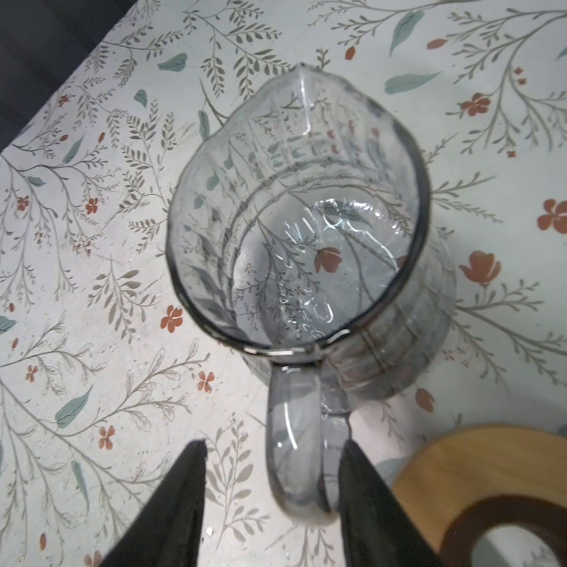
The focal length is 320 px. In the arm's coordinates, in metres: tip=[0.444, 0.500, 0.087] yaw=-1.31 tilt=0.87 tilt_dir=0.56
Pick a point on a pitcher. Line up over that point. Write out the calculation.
Pitcher: pixel (296, 221)
Spot straight below the gripper: (317, 434)
Gap right in the picture: about -0.006 m
Gap up in the picture: about 0.111 m
Picture right, in the arm's axes = (cos(yaw), sin(yaw)) = (cos(-1.31), sin(-1.31)) = (0.258, -0.966)
Picture up, in the arm's axes = (-sin(yaw), cos(yaw)) = (0.966, 0.258)
Move = gap right * picture right + gap up * picture up = -0.006 * (0.258, -0.966) + 0.111 * (0.966, 0.258) = (0.106, 0.034) m
New position = tip + move = (0.444, 0.500) + (0.106, 0.034) = (0.550, 0.534) m
Length of the move = sqrt(0.106^2 + 0.034^2) = 0.111 m
Lined up before the move (within 0.02 m)? 0.111 >= 0.02, so no
